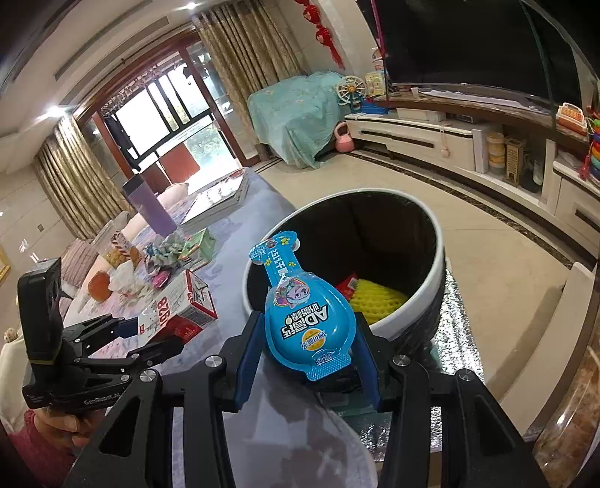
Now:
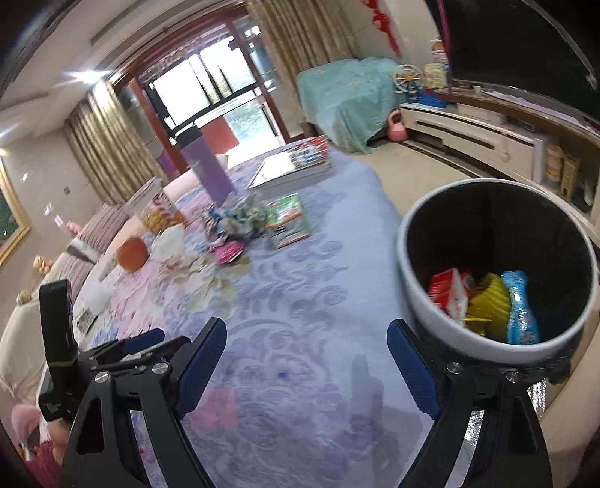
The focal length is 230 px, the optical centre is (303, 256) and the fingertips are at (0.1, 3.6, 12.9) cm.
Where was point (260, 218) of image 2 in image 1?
[179, 252]
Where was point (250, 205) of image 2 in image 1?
[171, 242]
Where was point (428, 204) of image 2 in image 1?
[286, 227]
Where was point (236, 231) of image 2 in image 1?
[163, 264]
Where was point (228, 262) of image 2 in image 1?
[158, 287]
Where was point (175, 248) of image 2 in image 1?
[128, 279]
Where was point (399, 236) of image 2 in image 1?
[246, 267]
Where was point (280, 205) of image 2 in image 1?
[194, 239]
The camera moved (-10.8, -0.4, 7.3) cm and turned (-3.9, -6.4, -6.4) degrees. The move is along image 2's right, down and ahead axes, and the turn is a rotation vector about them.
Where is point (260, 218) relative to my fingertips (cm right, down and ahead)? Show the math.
In image 1: (179, 252)
Lens distortion: too large to triangulate
Depth by eye ≈ 28.6 cm
Right of the camera ≈ -5.5 cm
Down from the camera ≈ -4.9 cm
From the fingertips = (right, down, depth) − fingertips = (-5.5, -4.9, 28.6) − (0.1, 3.6, 12.9) = (-5.6, -8.5, 15.7) cm
Between the fingers? no
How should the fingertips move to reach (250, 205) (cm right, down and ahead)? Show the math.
In image 1: (171, 242)
Lens distortion: too large to triangulate
Depth by eye ≈ 28.6 cm
Right of the camera ≈ -6.9 cm
Down from the camera ≈ -6.6 cm
From the fingertips = (right, down, depth) − fingertips = (-6.9, -6.6, 28.6) − (0.1, 3.6, 12.9) = (-7.0, -10.2, 15.7) cm
Between the fingers? no
